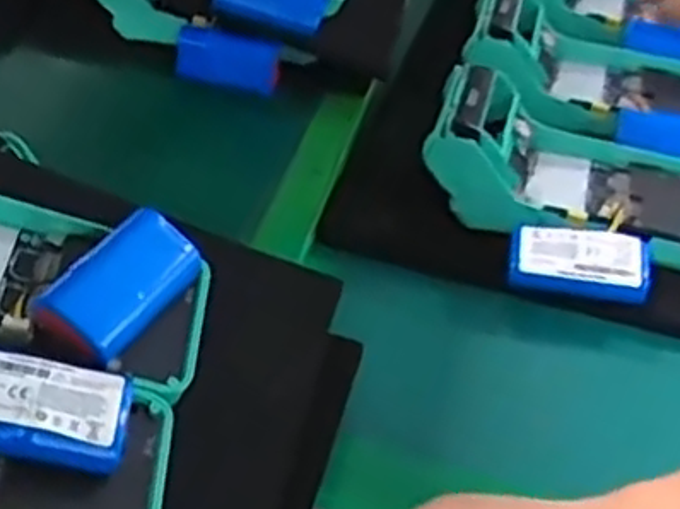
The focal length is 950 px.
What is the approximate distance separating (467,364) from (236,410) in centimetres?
13.9

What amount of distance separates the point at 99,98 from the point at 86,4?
7.1 centimetres

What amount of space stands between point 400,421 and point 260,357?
3.28 inches

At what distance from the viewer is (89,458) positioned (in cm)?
31.1

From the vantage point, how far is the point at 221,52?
620 mm

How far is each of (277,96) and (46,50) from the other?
0.191 m

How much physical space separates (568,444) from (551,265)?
92mm

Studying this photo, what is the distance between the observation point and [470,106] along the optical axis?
1.704ft

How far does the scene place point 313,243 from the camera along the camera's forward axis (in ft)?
1.755

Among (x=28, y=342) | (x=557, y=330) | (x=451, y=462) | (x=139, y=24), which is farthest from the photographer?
(x=139, y=24)

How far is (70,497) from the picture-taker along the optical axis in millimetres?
315

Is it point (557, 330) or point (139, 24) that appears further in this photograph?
point (139, 24)

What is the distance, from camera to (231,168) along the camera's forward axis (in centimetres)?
65.5

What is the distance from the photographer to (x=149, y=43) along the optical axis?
64.1 centimetres

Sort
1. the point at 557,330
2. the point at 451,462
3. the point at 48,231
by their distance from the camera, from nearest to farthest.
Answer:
the point at 48,231 → the point at 451,462 → the point at 557,330

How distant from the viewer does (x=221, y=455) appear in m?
0.388

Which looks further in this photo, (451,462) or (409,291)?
(409,291)

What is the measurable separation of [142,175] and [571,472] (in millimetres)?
380

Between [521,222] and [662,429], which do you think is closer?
[662,429]

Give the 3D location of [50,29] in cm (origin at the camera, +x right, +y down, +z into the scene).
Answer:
(-20.9, -16.3, 66.4)

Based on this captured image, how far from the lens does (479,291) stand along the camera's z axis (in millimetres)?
526

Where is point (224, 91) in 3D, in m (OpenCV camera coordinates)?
(-0.077, -0.108, 0.625)

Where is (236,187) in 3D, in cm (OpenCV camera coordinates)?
(-7.2, -4.7, 65.8)
